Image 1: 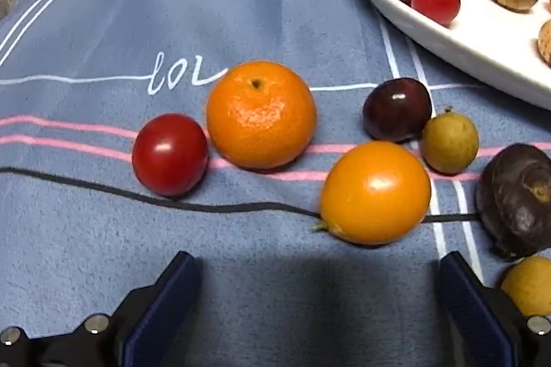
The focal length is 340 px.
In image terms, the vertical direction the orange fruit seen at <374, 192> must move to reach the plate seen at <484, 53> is up.
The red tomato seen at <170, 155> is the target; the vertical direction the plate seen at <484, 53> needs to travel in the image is down.
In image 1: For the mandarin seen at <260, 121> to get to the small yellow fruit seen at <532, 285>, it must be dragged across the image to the right.
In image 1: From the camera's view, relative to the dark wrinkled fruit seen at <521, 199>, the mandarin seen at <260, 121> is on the left.
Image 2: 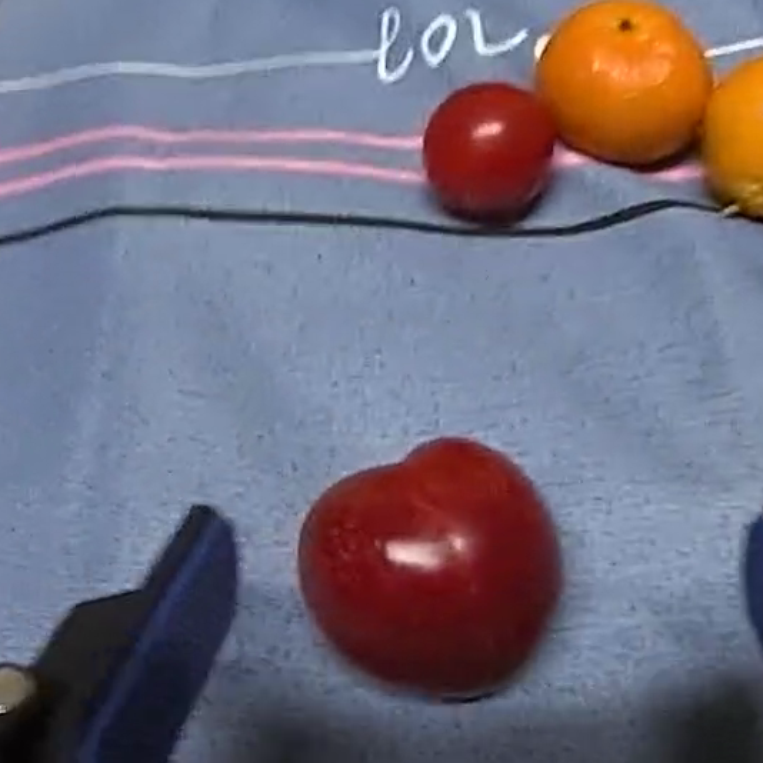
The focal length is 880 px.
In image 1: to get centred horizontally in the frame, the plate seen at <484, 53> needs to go left.
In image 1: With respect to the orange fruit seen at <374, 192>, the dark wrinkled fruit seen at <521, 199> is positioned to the right in the frame.
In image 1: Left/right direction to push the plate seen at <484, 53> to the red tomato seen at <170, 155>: left.
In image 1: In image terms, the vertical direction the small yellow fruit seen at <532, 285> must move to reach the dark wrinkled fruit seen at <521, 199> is up.
